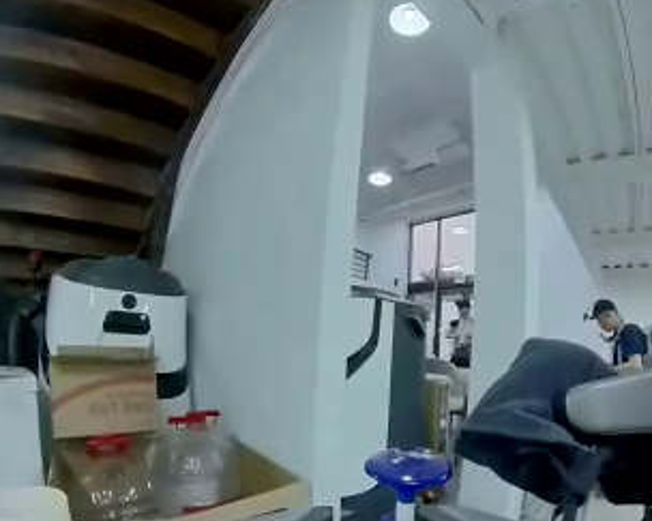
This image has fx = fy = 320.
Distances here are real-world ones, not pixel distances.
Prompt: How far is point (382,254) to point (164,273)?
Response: 574 centimeters

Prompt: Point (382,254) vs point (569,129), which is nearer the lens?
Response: Point (569,129)

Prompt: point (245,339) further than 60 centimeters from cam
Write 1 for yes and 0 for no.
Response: 1

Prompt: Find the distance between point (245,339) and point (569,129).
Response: 279 centimeters

